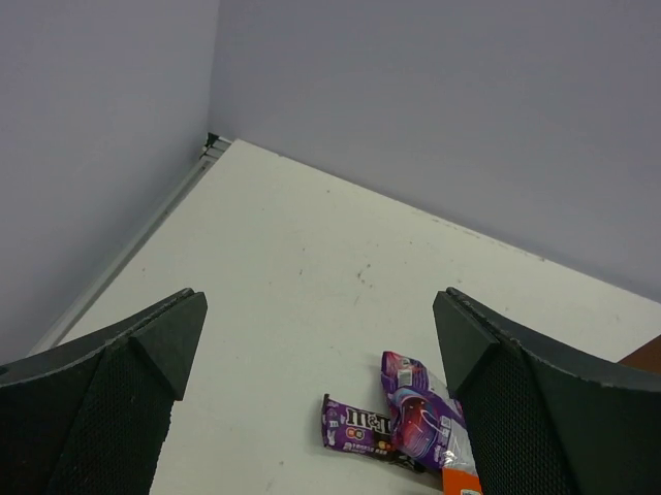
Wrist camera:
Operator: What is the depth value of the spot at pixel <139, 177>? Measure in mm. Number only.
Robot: 577
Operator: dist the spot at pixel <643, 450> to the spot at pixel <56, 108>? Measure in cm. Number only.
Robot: 47.1
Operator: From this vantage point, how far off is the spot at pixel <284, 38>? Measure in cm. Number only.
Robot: 64.9
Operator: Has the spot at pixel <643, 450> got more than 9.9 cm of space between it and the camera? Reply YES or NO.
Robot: NO
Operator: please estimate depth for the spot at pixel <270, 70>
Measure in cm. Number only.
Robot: 68.7
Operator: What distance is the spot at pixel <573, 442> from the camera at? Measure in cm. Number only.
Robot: 6.8
